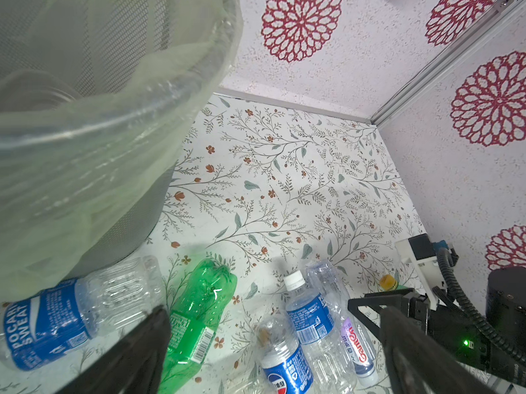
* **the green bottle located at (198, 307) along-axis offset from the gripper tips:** 11.2 centimeters
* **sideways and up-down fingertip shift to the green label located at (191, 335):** Left 9.7 centimeters, then down 15.1 centimeters
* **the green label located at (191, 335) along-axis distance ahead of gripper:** 8.9 centimeters
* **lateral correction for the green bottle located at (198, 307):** Left
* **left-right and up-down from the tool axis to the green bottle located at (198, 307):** Left 9.6 centimeters, then down 14.0 centimeters
